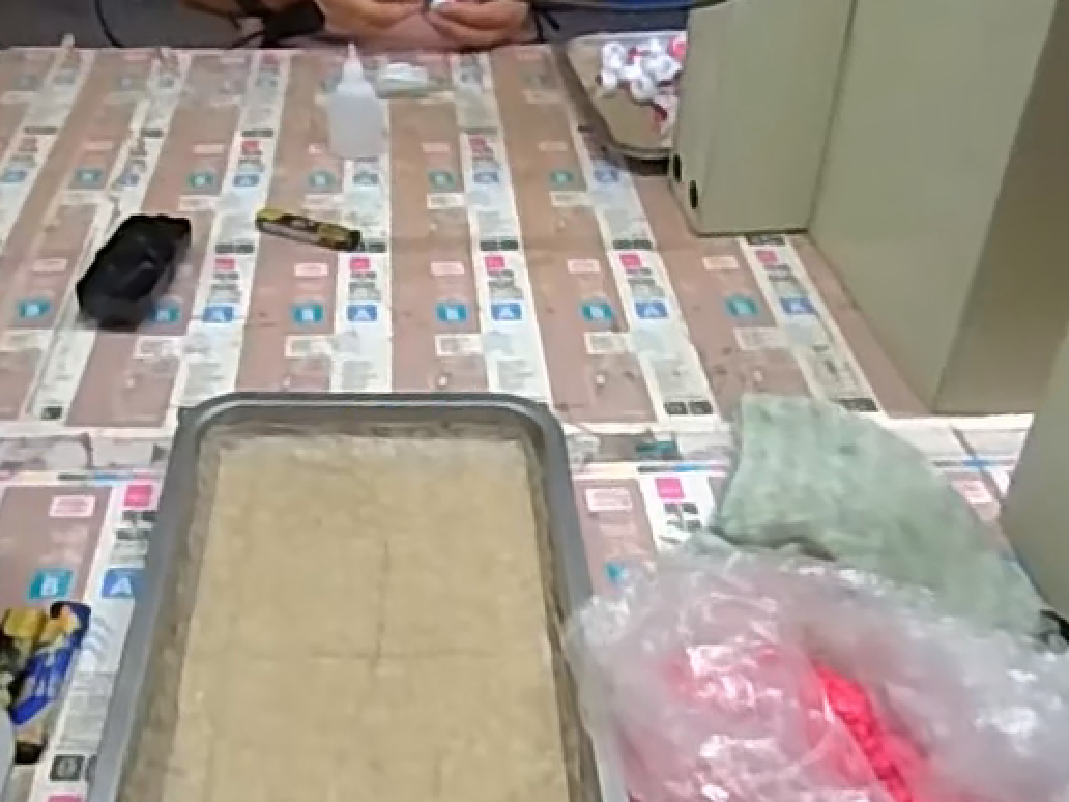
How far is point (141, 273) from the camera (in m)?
0.770
